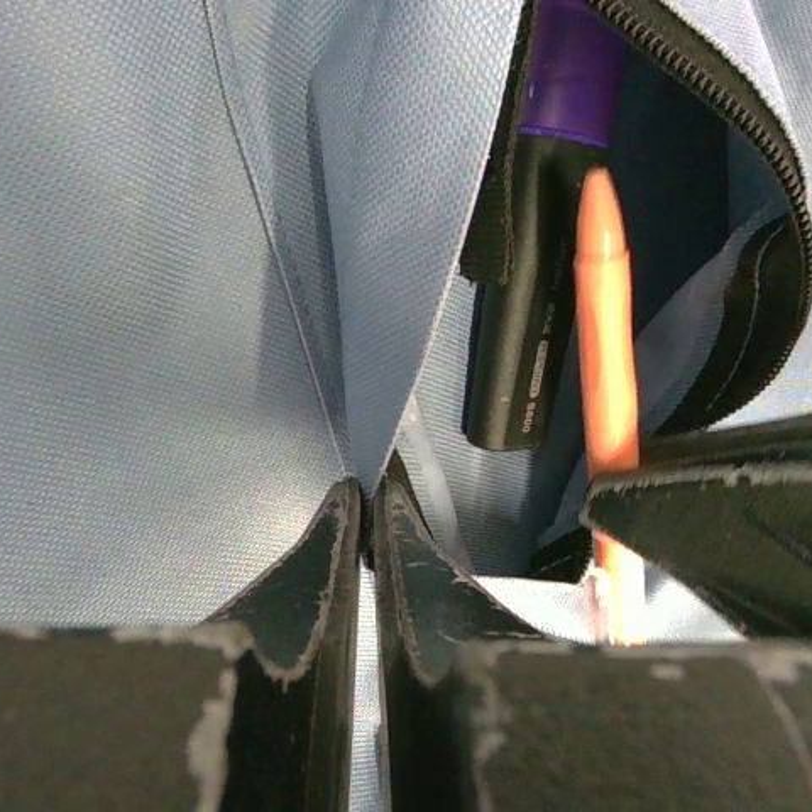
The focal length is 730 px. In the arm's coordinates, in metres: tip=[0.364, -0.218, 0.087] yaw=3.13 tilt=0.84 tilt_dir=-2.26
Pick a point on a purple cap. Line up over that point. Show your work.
Purple cap: pixel (577, 54)
Where the gripper would land: (318, 473)
Error right in the image ≈ 0.042 m
Error up in the image ≈ 0.086 m
Image right, in the arm's axes = (cos(yaw), sin(yaw)) = (cos(3.13), sin(3.13)) = (-1.000, 0.012)
Image up, in the arm's axes = (-sin(yaw), cos(yaw)) = (-0.012, -1.000)
Move = error right × image right + error up × image up = 0.042 × (-1.000, 0.012) + 0.086 × (-0.012, -1.000) = (-0.043, -0.085) m
Goal = tip + move = (0.364, -0.218) + (-0.043, -0.085) = (0.321, -0.303) m
Length of the move = √((-0.043)² + (-0.085)²) = 0.095 m
Lined up before moving (within 0.02 m)? 0.095 ≥ 0.02, so no
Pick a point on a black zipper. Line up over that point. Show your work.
Black zipper: pixel (770, 303)
Where the gripper would land: (318, 473)
Error right in the image ≈ 0.082 m
Error up in the image ≈ 0.038 m
Image right, in the arm's axes = (cos(yaw), sin(yaw)) = (cos(3.13), sin(3.13)) = (-1.000, 0.012)
Image up, in the arm's axes = (-sin(yaw), cos(yaw)) = (-0.012, -1.000)
Move = error right × image right + error up × image up = 0.082 × (-1.000, 0.012) + 0.038 × (-0.012, -1.000) = (-0.082, -0.037) m
Goal = tip + move = (0.364, -0.218) + (-0.082, -0.037) = (0.282, -0.255) m
Length of the move = √((-0.082)² + (-0.037)²) = 0.090 m
Lined up before moving (within 0.02 m)? 0.090 ≥ 0.02, so no
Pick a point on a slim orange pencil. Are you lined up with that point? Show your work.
Slim orange pencil: pixel (601, 252)
Where the gripper would land: (318, 473)
Error right in the image ≈ 0.047 m
Error up in the image ≈ 0.049 m
Image right, in the arm's axes = (cos(yaw), sin(yaw)) = (cos(3.13), sin(3.13)) = (-1.000, 0.012)
Image up, in the arm's axes = (-sin(yaw), cos(yaw)) = (-0.012, -1.000)
Move = error right × image right + error up × image up = 0.047 × (-1.000, 0.012) + 0.049 × (-0.012, -1.000) = (-0.048, -0.048) m
Goal = tip + move = (0.364, -0.218) + (-0.048, -0.048) = (0.316, -0.266) m
Length of the move = √((-0.048)² + (-0.048)²) = 0.068 m
Lined up (within 0.02 m)? 0.068 ≥ 0.02, so no
